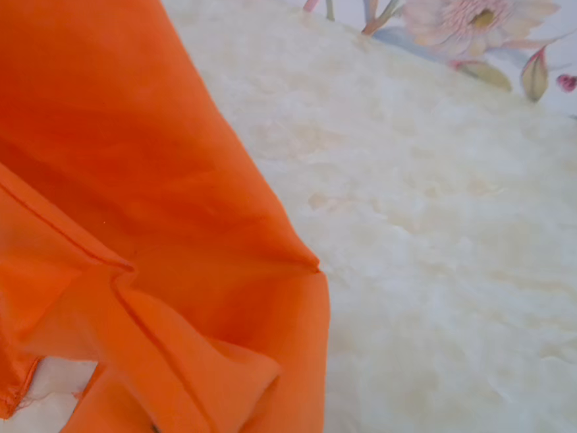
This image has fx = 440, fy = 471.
which one closer to camera, the spot at pixel (554, 3) or the spot at pixel (342, 274)?
Answer:
The spot at pixel (342, 274).
What distance is there between the spot at pixel (503, 351) and the spot at pixel (554, 3)? Roughly is fine.
Answer:
13 inches.
How far off is the spot at pixel (503, 351) from whoever took this picture? Roughly is fine.
Answer:
15 inches.
So how far is the spot at pixel (387, 92) from the spot at pixel (350, 208)? Roughly is fine.
Answer:
6 inches.
please estimate depth for the spot at pixel (387, 92)
Roughly is fine.
Answer:
21 inches.
Please determine how far apart the spot at pixel (342, 274) and the spot at pixel (433, 406) are. Roughly is fine.
Answer:
4 inches.
